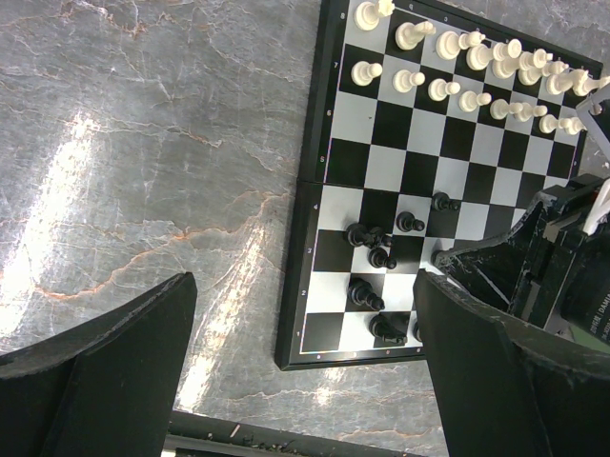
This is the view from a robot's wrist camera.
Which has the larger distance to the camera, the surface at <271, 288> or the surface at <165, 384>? the surface at <271, 288>
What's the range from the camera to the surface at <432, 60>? 30.4 cm
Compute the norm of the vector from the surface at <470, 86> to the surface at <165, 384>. 31.0 cm
